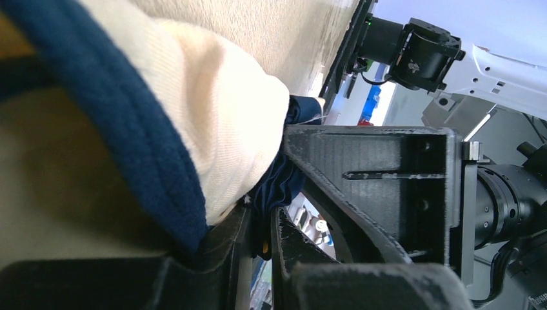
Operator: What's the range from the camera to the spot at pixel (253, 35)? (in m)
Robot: 0.098
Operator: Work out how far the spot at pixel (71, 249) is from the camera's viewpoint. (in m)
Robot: 0.056
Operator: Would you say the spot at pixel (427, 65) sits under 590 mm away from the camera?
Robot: Yes.
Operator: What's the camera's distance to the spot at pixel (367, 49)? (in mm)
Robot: 439
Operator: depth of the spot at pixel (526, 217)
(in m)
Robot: 0.186
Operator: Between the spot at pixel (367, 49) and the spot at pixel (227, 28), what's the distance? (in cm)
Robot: 41.4
